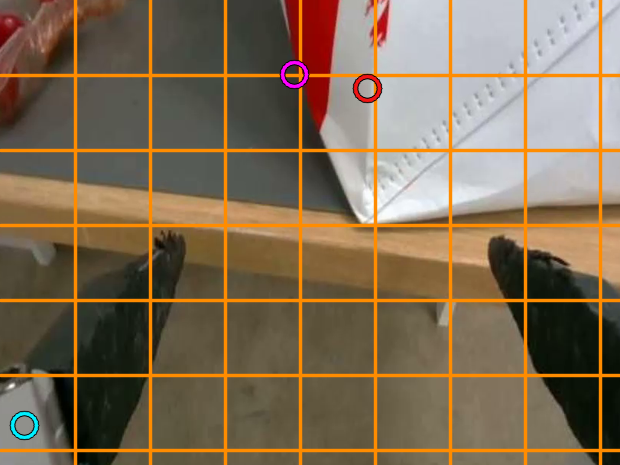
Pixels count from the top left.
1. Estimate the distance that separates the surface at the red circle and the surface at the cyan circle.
16.2 centimeters
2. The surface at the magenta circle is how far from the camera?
30.3 centimeters
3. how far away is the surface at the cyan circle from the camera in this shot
6.2 centimeters
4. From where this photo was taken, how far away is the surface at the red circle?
18.1 centimeters
